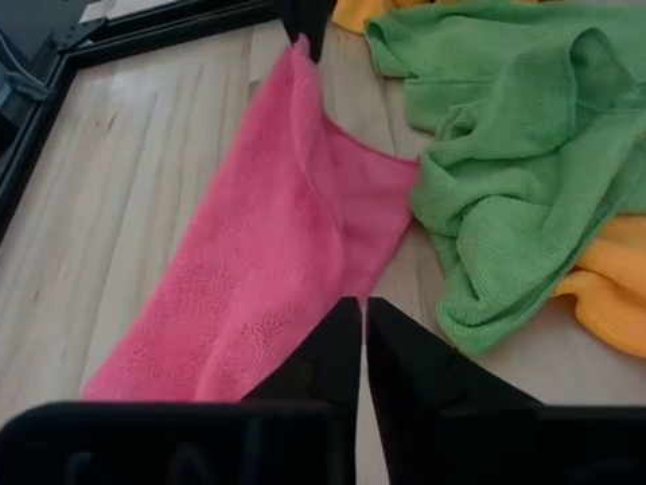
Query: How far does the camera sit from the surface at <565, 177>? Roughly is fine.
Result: 11 in
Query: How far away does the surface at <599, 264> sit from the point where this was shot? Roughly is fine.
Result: 10 in
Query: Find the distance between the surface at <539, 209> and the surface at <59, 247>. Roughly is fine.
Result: 16 in
